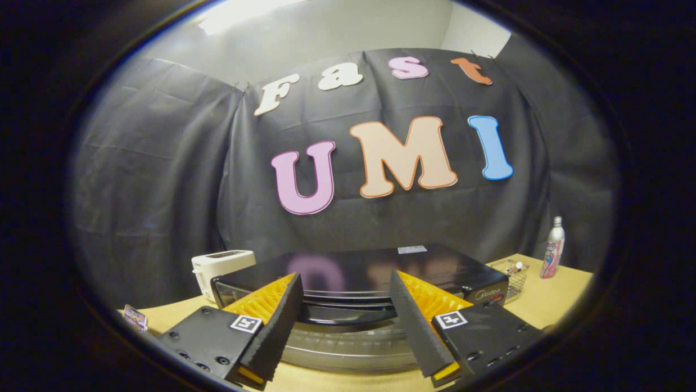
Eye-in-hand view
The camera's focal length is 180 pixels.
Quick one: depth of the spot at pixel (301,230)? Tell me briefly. Roughly 67.9 cm from the viewpoint.
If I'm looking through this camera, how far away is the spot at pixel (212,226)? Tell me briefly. 70.4 cm from the camera.
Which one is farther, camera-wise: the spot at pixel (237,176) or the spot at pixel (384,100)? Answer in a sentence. It would be the spot at pixel (237,176).
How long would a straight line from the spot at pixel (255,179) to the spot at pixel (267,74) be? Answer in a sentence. I get 91.4 cm.
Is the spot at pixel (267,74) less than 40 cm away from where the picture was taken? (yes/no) no
